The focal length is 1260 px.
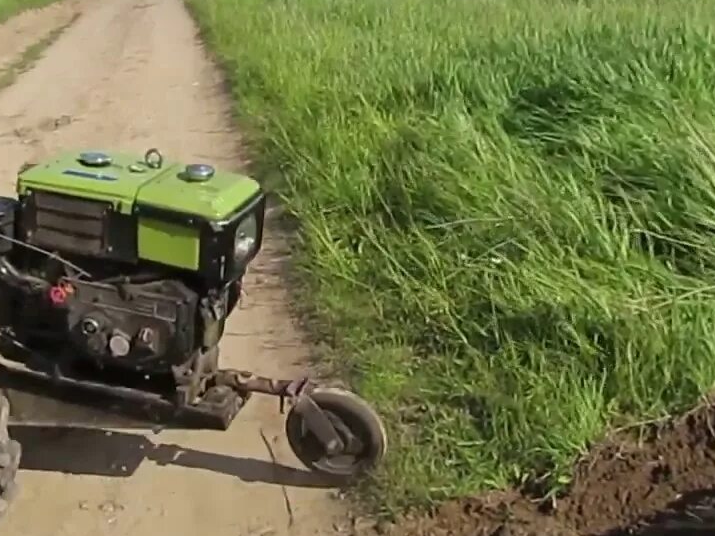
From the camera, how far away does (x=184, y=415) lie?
13.3 ft

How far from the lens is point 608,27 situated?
27.9 ft

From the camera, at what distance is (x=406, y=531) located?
12.9ft

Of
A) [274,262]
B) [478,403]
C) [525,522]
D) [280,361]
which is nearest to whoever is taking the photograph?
[525,522]

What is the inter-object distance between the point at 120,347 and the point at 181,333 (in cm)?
20

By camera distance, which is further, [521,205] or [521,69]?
[521,69]

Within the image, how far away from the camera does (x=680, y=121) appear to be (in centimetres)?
589

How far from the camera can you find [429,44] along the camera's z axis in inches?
399

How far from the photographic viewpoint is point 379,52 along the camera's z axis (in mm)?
10282

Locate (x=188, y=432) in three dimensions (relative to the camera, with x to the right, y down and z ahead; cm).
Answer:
(-64, 62, 476)

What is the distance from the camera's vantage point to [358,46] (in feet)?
35.9

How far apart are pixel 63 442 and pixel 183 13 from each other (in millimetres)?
19800

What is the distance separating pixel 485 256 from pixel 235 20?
40.0 ft

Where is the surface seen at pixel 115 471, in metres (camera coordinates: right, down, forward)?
(-0.87, 0.73, 4.48)

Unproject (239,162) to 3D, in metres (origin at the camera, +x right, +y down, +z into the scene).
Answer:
(-0.84, -0.76, 8.98)

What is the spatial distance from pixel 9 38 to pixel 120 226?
54.7ft

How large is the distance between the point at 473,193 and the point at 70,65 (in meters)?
10.8

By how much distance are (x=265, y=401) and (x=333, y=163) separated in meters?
2.52

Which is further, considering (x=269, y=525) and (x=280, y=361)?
(x=280, y=361)

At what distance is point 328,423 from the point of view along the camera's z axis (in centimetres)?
412

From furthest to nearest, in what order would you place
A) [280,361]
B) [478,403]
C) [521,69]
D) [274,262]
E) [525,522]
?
[521,69] → [274,262] → [280,361] → [478,403] → [525,522]

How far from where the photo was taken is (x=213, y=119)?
10861mm

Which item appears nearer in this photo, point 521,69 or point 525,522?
point 525,522
